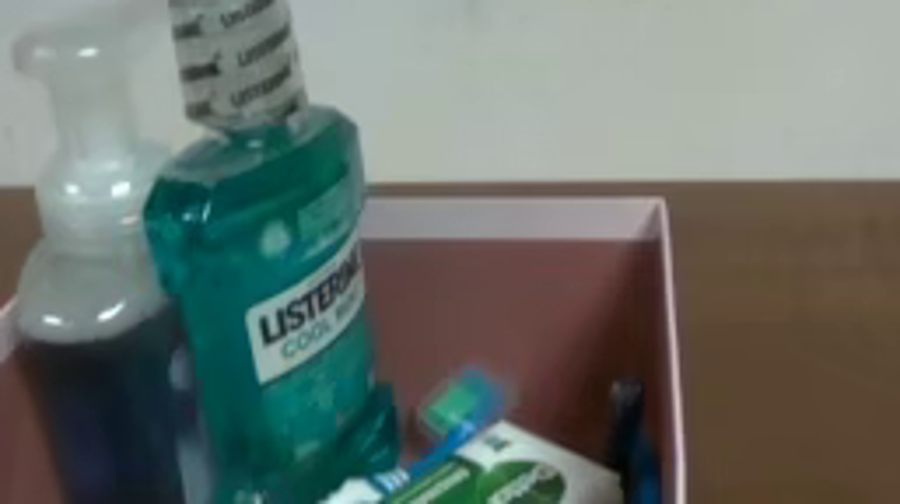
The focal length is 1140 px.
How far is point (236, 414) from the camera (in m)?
0.33
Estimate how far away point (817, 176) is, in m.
0.62
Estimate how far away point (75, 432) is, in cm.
32.8
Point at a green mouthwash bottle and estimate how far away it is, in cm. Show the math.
Location: (260, 190)
Opposite edges: (163, 281), (357, 254)
Size in pixels = √((357 - 163)² + (281 - 254)²) = 196 px
Actual size ≈ 5.7 cm
Depth = focal length · actual size / size in pixels = 1140 · 5.7 / 196 = 33.2 cm
